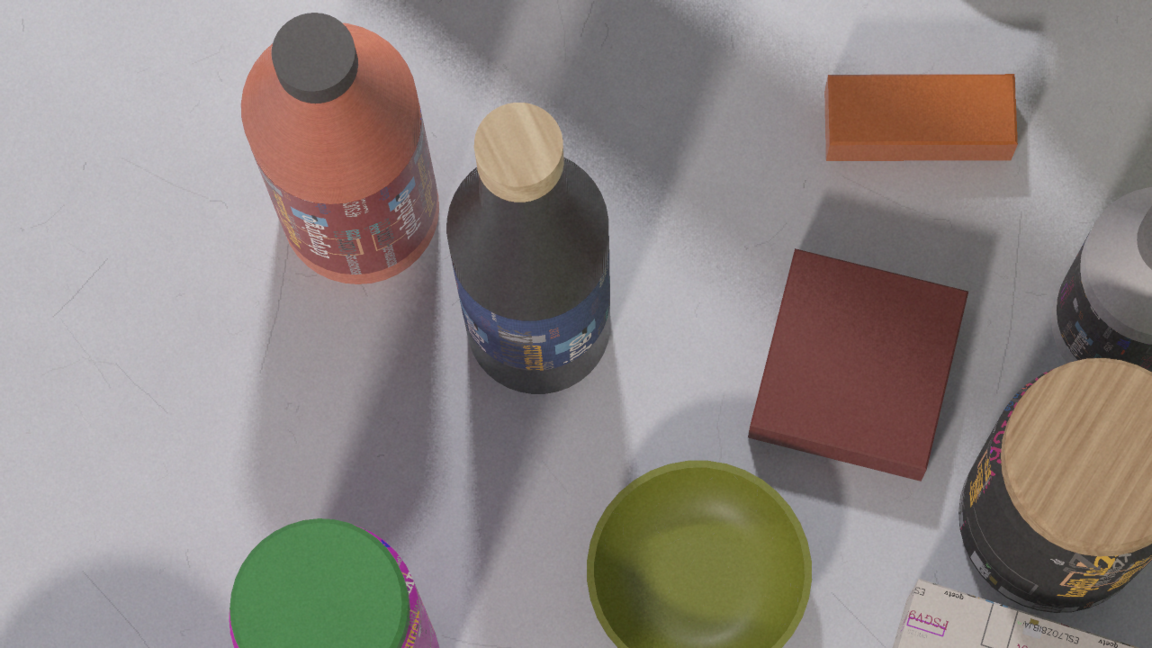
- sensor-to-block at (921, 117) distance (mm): 1162
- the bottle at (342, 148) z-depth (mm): 1033
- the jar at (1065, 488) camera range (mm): 1015
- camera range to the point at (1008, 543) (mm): 1055
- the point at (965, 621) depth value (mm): 1080
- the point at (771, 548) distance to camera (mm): 1129
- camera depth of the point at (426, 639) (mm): 1039
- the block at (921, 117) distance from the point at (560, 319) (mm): 203
